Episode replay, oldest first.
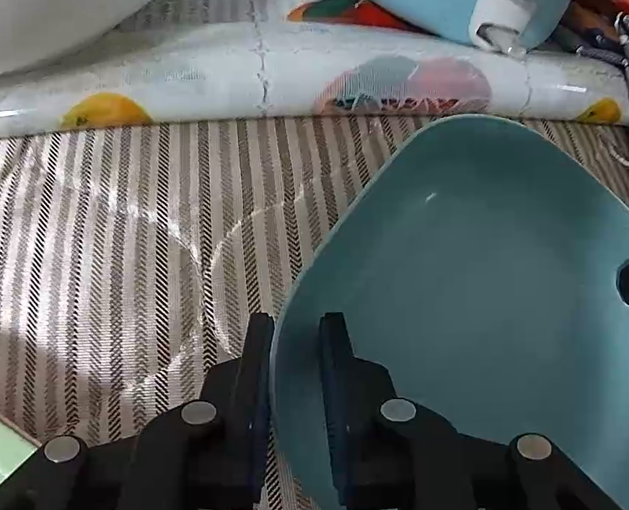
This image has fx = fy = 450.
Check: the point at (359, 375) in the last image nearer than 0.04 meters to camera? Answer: no
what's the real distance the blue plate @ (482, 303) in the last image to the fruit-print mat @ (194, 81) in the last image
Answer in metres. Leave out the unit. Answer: 0.135
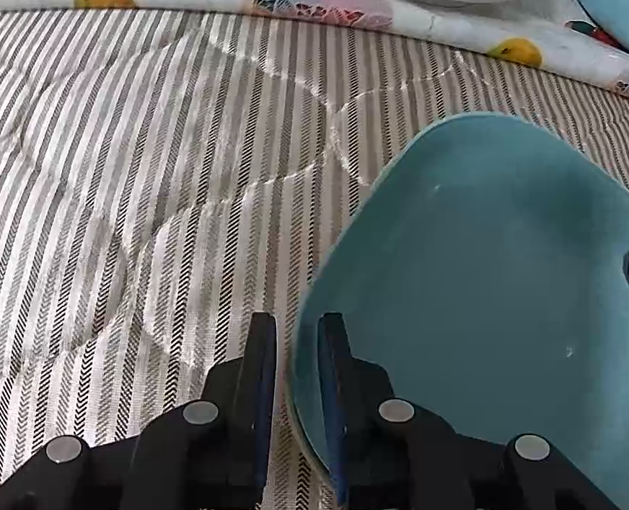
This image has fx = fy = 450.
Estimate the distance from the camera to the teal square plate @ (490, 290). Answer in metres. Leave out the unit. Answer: 0.147
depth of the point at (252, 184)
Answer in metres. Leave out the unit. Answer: 0.183
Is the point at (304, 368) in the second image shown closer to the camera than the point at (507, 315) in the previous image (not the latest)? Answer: yes
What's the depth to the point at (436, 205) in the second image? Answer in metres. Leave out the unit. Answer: 0.147
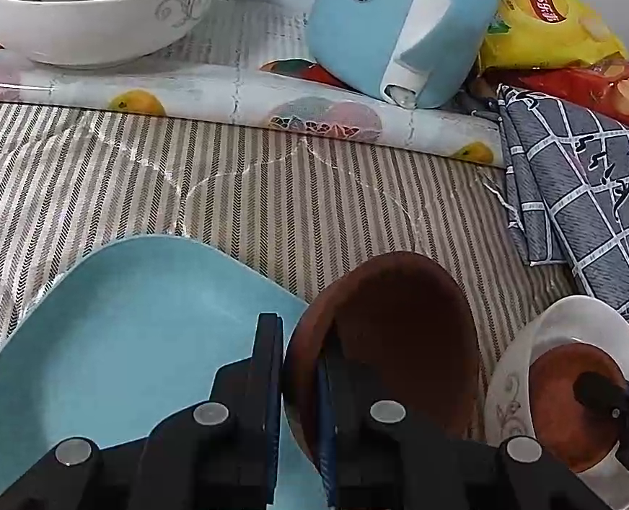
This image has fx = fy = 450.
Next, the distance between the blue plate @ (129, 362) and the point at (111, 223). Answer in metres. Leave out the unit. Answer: 0.086
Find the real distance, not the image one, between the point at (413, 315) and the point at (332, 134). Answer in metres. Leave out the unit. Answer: 0.193
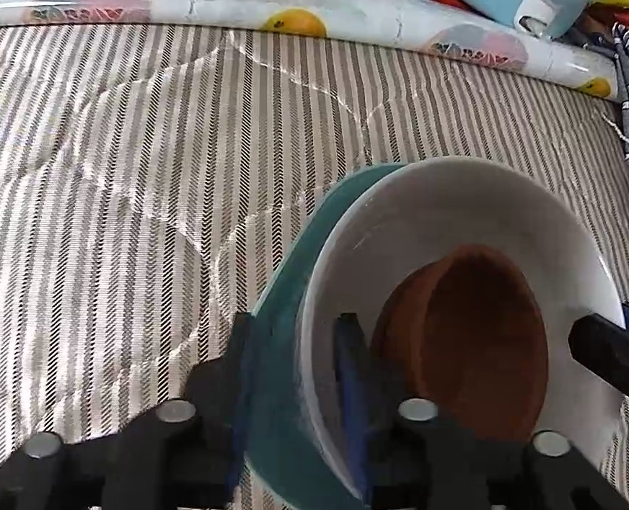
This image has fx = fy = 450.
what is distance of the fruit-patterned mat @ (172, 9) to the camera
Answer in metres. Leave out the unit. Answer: 0.211
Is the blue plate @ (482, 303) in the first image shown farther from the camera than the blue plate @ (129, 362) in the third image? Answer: no
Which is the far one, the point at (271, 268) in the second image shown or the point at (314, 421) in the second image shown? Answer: point at (271, 268) in the second image shown
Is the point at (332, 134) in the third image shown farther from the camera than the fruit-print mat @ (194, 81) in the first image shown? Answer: yes
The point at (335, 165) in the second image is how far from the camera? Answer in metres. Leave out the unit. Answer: 0.192
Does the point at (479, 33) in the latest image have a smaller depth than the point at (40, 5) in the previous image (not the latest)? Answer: no
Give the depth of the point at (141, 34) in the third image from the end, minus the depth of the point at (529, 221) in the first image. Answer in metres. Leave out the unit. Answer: 0.050
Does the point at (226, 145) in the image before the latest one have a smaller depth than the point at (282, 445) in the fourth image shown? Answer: no
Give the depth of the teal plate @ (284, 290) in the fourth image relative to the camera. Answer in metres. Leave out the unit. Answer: 0.143
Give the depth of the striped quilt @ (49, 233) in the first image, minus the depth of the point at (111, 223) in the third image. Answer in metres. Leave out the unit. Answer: -0.079
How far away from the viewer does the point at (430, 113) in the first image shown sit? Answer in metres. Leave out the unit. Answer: 0.186
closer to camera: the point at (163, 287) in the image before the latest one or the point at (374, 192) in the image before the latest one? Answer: point at (163, 287) in the image before the latest one
